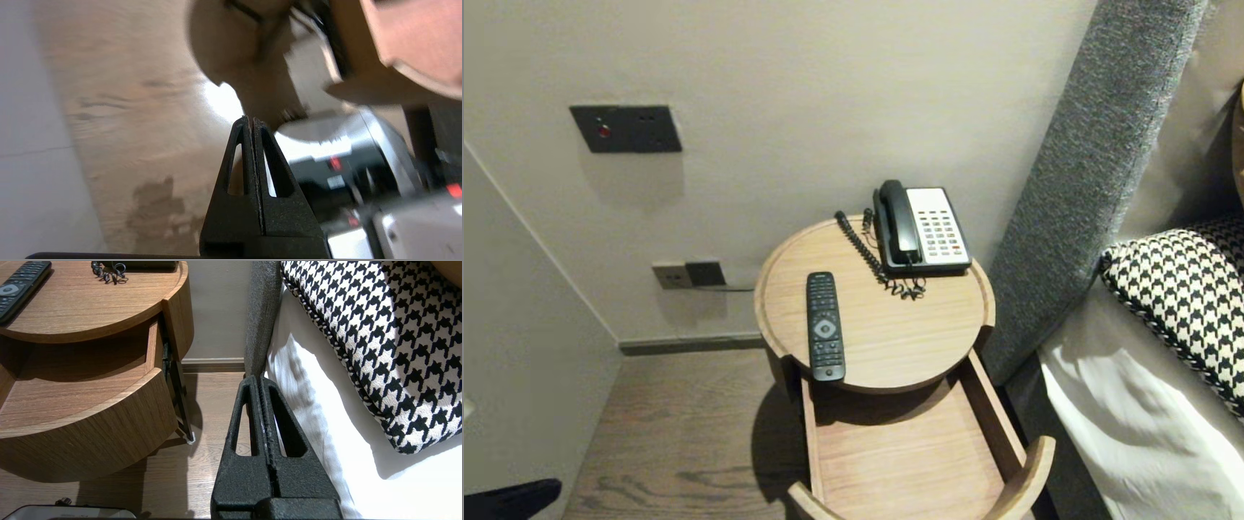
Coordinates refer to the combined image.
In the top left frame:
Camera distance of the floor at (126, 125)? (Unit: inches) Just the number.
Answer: 32.3
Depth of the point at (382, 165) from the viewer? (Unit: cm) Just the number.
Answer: 63.5
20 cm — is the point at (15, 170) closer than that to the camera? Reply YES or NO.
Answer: NO.
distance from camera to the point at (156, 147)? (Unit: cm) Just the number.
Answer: 83.1
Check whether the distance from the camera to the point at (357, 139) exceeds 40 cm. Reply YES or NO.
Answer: YES.
